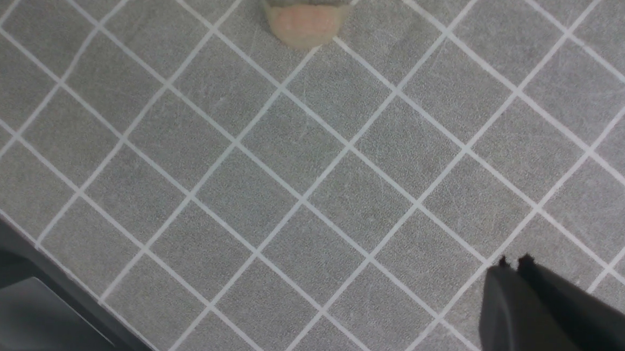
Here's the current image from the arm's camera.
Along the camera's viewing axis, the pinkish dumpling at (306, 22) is 247 millimetres out.
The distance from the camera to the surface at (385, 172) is 264 millimetres.
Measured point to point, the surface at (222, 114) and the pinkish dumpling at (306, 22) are 67 millimetres apart.
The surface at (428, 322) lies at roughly 264 millimetres from the camera.
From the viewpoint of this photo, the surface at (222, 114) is 269 millimetres away.
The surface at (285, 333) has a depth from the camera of 269 millimetres.
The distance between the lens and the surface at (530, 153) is 258 millimetres.
